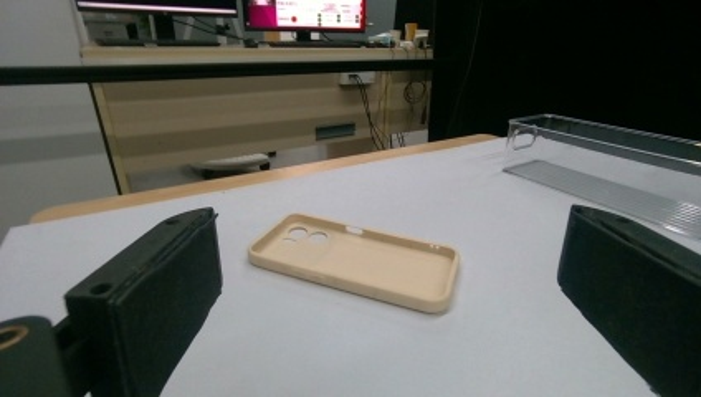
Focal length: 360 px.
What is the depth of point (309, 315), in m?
0.245
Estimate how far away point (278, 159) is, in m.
2.243
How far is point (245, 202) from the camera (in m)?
0.409
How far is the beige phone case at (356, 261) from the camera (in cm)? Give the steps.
Real size ~ 17.3 cm
Opposite edges: (257, 239), (456, 284)
Size in the image = sqrt((456 - 257)**2 + (284 - 239)**2) = 204 px
Distance = focal length * real size / size in the image = 360 * 17.3 / 204 = 30.5 cm
